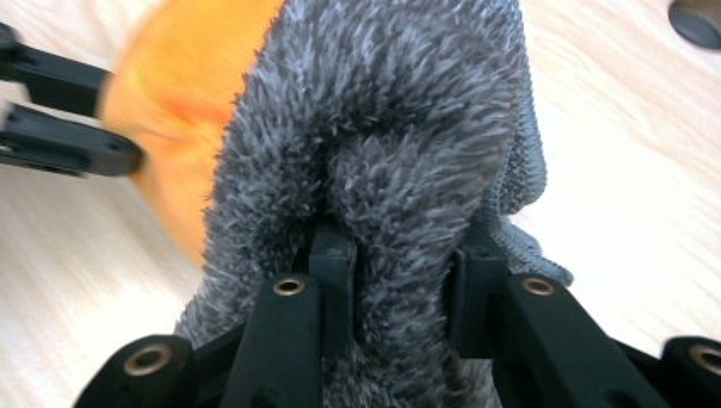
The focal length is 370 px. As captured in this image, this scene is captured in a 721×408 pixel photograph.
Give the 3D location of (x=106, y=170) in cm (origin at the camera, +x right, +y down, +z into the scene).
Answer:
(-9.0, -1.2, 13.0)

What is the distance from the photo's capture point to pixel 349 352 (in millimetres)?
83

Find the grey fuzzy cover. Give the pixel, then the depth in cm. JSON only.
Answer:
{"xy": [383, 128], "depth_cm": 7.7}

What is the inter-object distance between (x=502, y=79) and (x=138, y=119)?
112mm

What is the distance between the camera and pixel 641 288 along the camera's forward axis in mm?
181

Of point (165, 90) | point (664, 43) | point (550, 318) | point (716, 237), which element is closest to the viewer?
point (550, 318)

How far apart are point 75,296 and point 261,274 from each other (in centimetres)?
15.0

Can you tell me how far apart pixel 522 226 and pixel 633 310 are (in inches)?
2.52

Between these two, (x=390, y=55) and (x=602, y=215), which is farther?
(x=602, y=215)

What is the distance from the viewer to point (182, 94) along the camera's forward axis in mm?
114

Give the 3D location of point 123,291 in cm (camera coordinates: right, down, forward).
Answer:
(-11.6, 4.3, 18.1)

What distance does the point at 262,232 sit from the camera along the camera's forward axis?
85mm

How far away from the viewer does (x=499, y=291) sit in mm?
74

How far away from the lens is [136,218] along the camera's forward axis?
0.19 m

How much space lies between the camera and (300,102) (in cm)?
7.3

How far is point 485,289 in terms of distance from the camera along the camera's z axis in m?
0.08

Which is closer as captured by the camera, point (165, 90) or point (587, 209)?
point (165, 90)
